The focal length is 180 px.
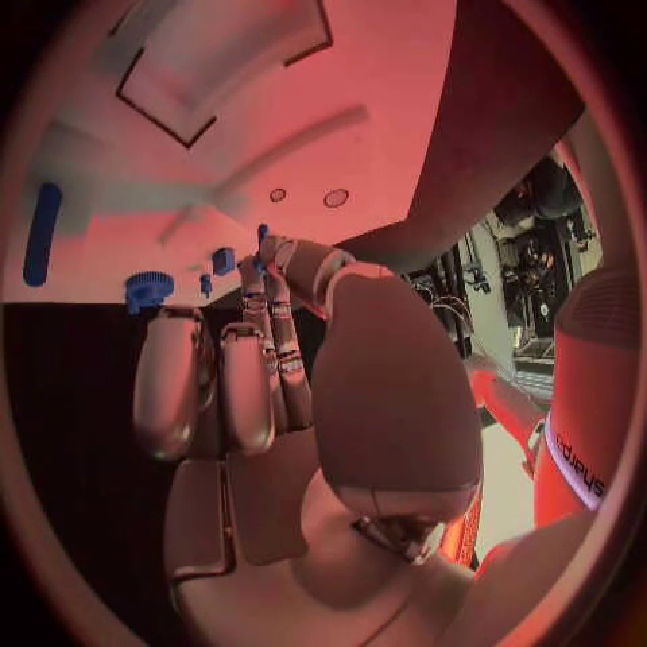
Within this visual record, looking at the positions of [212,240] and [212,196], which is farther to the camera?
[212,240]

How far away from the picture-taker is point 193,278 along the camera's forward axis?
0.201 metres

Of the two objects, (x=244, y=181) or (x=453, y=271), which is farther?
(x=453, y=271)

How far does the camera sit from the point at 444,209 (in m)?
0.213

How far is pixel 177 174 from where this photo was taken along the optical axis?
0.246 feet

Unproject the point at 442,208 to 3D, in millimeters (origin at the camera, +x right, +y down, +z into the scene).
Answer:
(178, -131, 208)

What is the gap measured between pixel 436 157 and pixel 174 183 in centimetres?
20.5

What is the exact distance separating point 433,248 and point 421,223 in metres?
0.186

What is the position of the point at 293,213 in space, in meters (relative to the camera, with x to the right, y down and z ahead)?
(-0.023, -0.076, 0.149)

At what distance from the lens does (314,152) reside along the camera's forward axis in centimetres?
9.6

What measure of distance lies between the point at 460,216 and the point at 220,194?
0.344m

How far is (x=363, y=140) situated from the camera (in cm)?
9.4

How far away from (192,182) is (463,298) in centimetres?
72.9

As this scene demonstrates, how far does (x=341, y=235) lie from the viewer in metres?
0.216

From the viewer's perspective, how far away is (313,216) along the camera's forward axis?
0.530 feet

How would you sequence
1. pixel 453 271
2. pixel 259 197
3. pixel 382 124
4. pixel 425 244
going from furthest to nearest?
pixel 453 271 > pixel 425 244 > pixel 259 197 > pixel 382 124

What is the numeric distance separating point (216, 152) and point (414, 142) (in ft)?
0.435

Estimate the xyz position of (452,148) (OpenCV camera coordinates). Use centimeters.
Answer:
(11.9, -12.4, 10.9)

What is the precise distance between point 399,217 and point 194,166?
22.1 centimetres

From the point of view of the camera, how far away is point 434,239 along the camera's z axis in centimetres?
32.6

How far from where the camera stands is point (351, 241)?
9.60 inches

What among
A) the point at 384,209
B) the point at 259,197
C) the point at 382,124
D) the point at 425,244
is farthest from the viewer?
the point at 425,244
